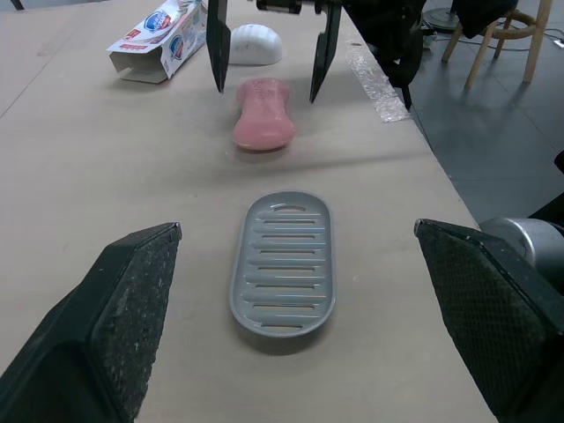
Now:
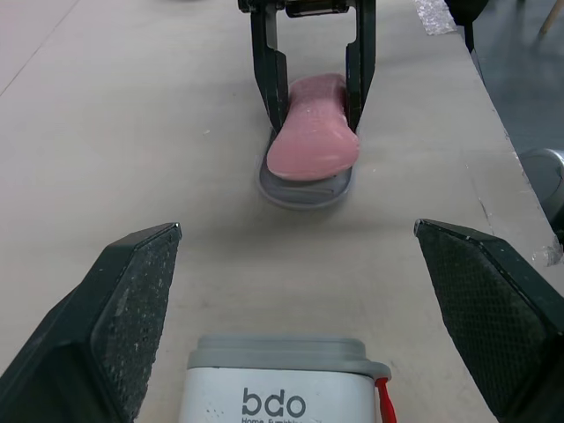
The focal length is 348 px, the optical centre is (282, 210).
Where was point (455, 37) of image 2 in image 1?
[406, 122]
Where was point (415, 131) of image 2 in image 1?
[387, 228]
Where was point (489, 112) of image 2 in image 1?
[453, 202]
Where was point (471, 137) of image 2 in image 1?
hidden
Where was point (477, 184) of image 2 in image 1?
hidden
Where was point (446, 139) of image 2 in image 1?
hidden
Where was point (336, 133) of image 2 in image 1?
moved
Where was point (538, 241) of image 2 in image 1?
hidden
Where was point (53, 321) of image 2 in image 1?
on the gripper
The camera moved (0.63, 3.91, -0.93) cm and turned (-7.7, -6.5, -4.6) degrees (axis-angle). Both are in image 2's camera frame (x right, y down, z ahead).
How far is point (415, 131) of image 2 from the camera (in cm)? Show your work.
Match in image 1: (387, 228)
Lens distortion: small
Corrected for the turn = (387, 228) rotated by (7.7, 6.5, 4.6) degrees = (432, 191)
Disparity in y = 191 - 131 = 60 px
Pixels from centre = 191 - 210 = -19 px
Depth = (focal length × move down - pixels from centre × move ahead) / disparity = (348 × 3.91 - (-19) × (-0.93)) / 60 = (1360.68 - 17.67) / 60 = 1343.01 / 60 = 22.4 cm
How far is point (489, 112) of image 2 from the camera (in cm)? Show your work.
Match in image 1: (453, 202)
Lens distortion: small
Corrected for the turn = (453, 202) rotated by (7.7, 6.5, 4.6) degrees = (509, 169)
Disparity in y = 169 - 112 = 57 px
Pixels from centre = 169 - 210 = -41 px
Depth = (focal length × move down - pixels from centre × move ahead) / disparity = (348 × 3.91 - (-41) × (-0.93)) / 57 = (1360.68 - 38.13) / 57 = 1322.55 / 57 = 23.2 cm
